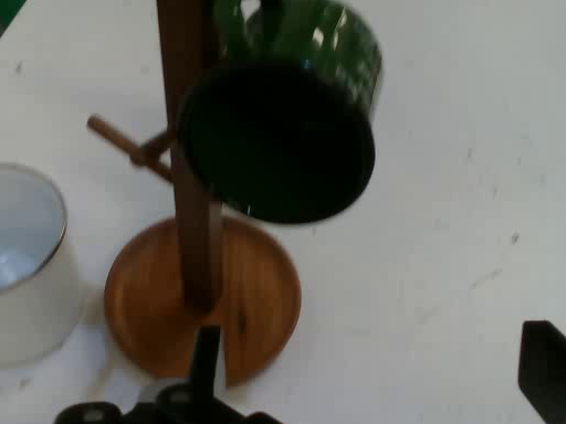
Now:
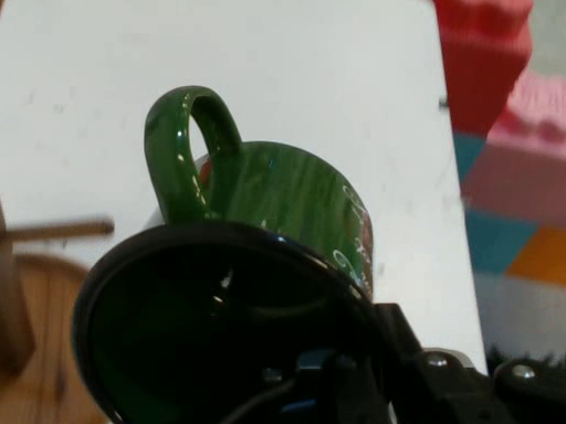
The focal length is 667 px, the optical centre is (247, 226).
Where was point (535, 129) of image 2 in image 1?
out of view
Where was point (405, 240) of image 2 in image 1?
[538, 211]
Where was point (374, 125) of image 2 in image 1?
[510, 105]
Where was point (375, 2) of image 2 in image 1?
out of view
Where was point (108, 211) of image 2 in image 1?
hidden
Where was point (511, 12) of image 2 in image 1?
out of view
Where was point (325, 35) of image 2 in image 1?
[463, 20]
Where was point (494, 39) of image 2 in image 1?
out of view
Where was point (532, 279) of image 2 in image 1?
out of view
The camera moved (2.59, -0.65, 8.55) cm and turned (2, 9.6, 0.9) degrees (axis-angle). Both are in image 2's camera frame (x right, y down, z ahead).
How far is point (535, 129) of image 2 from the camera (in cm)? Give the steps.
Same point in image 1: out of view, so can't triangulate
Depth ≈ 104.1 cm
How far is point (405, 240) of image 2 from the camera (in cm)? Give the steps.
Same point in image 1: (538, 211)
Lens distortion: small
With the camera's turn undone = (538, 211) rotated by (-2, -9.6, -0.9) degrees = (413, 231)
Parallax in y = 231 - 240 = -9 px, too small to triangulate
Depth ≈ 53.1 cm
